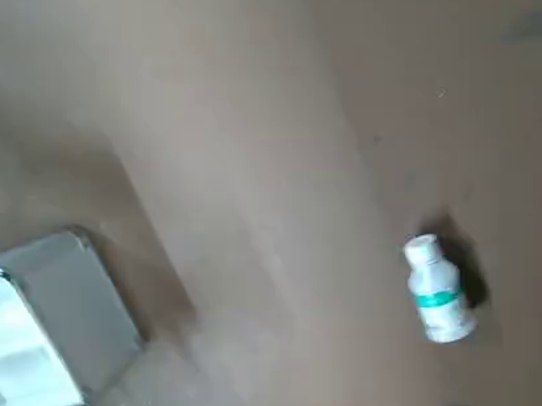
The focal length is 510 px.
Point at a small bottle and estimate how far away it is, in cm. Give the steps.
Location: (446, 315)
Edges: (419, 237), (454, 339)
Apparent size = sqrt((454 - 419)^2 + (339 - 237)^2) = 108 px
Physical size: about 10.2 cm
Distance = focal length * physical size / apparent size = 510 * 10.2 / 108 = 48.2 cm
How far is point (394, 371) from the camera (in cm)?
55.7
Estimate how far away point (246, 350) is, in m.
0.576
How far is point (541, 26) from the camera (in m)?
0.419
